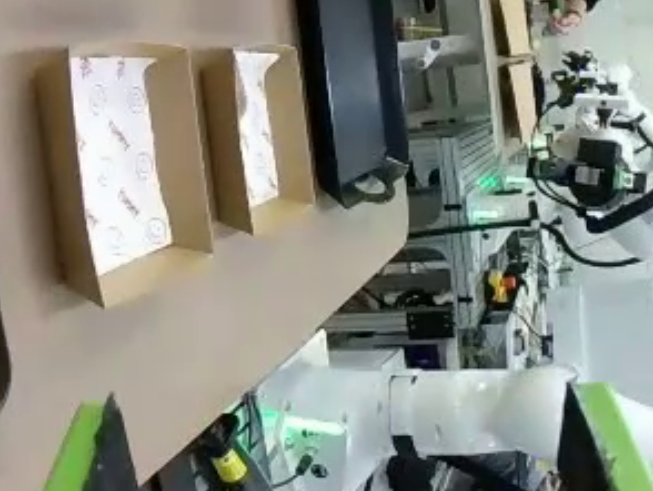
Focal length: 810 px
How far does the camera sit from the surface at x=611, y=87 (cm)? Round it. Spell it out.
One hundred centimetres.
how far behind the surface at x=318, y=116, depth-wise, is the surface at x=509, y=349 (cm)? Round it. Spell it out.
One hundred eighty-five centimetres.
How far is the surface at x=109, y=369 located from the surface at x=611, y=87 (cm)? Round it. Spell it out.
Seventy-eight centimetres.
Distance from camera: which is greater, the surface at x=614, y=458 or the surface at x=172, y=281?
The surface at x=172, y=281.
